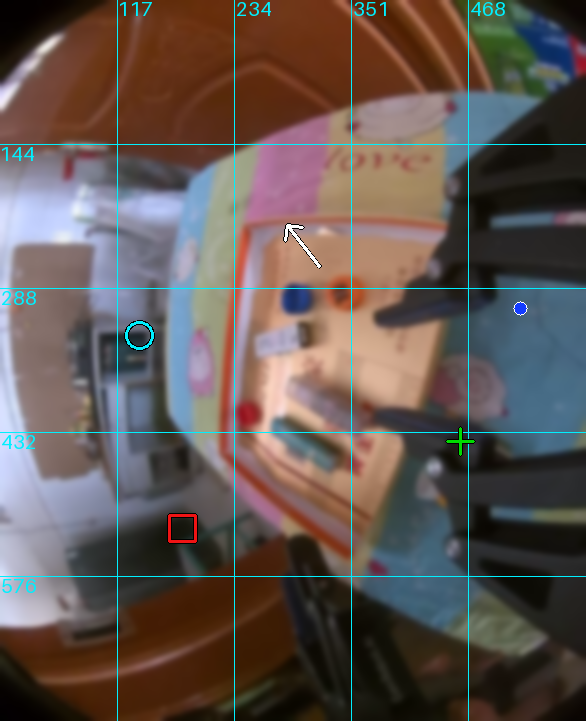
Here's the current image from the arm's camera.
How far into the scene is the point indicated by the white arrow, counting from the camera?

25.4 cm.

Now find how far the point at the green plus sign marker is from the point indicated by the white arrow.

25.4 cm.

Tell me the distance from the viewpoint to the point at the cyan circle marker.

148.7 cm.

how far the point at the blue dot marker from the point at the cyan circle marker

180.1 cm.

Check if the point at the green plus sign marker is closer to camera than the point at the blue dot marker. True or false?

True.

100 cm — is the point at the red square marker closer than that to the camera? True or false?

False.

